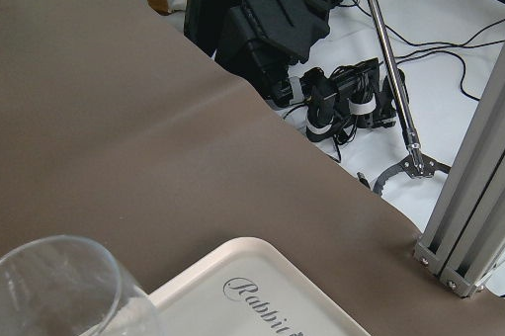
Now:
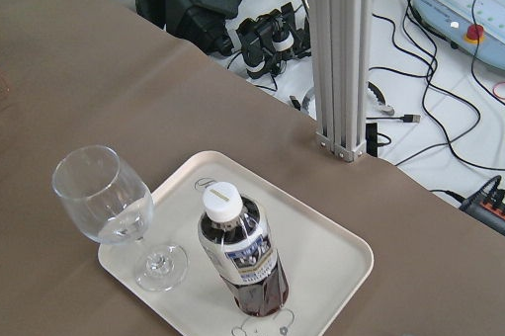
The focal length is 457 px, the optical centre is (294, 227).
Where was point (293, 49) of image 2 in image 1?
[372, 116]
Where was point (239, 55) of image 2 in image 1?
[298, 109]
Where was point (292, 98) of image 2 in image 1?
[359, 176]
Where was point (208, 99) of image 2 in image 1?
[260, 160]
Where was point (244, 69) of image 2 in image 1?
[302, 127]
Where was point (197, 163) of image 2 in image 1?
[232, 252]
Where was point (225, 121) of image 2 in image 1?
[281, 196]
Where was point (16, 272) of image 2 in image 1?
out of view
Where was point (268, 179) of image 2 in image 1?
[336, 299]
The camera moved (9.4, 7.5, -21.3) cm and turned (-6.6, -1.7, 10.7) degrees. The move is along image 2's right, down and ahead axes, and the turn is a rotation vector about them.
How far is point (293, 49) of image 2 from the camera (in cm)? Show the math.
In image 1: (372, 116)
Lens distortion: small
With the camera's turn undone = (372, 116) rotated by (6.6, 1.7, -10.7) degrees = (361, 43)
Disparity in x = 361 - 293 = 68 px
Pixels from centre = 361 - 294 = 67 px
Depth = (focal length × move right - pixels from centre × move ahead) / disparity = (457 × 9.4 - 67 × (-21.3)) / 68 = (4295.8 - (-1427.1)) / 68 = 5722.9 / 68 = 84.2 cm
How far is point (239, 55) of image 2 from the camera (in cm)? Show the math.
In image 1: (298, 109)
Lens distortion: small
With the camera's turn undone = (298, 109) rotated by (6.6, 1.7, -10.7) degrees = (284, 51)
Disparity in x = 284 - 239 = 45 px
Pixels from centre = 284 - 294 = -10 px
Depth = (focal length × move right - pixels from centre × move ahead) / disparity = (457 × 9.4 - (-10) × (-21.3)) / 45 = (4295.8 - 213) / 45 = 4082.8 / 45 = 90.7 cm
